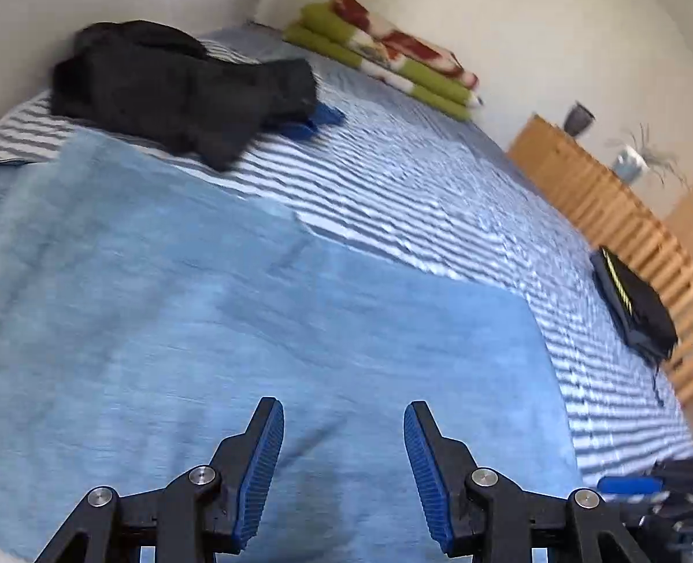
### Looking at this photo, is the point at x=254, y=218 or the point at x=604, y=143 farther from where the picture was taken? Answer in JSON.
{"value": "point at x=604, y=143"}

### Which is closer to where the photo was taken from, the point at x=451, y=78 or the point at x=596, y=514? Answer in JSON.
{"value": "point at x=596, y=514"}

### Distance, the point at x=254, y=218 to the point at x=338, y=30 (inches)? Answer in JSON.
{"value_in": 49.8}

